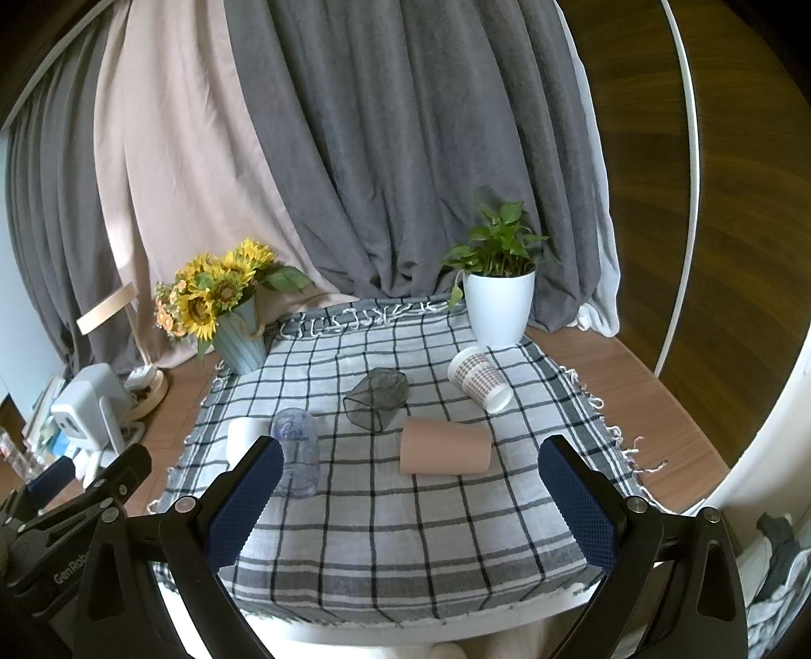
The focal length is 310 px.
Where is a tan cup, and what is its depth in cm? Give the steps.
Position in the image: (432, 447)
Edges: (400, 444), (491, 452)
Size in the image = √((491 − 400)² + (452 − 444)²) = 91 px
Physical size ≈ 10.6 cm
Depth = focal length × physical size ÷ size in the image = 310 × 10.6 ÷ 91 = 36.1 cm
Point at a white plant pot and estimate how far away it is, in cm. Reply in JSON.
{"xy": [500, 303], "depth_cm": 53.3}
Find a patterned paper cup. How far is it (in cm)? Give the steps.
Position in the image: (471, 371)
Edges: (456, 356), (510, 401)
Size in the image = √((510 − 456)² + (401 − 356)²) = 70 px
Physical size ≈ 10.8 cm
Depth = focal length × physical size ÷ size in the image = 310 × 10.8 ÷ 70 = 47.8 cm
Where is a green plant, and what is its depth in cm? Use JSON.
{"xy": [496, 250], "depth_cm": 52.7}
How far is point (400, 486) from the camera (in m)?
0.369
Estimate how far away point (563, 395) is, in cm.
46.2
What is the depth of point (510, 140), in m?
0.471
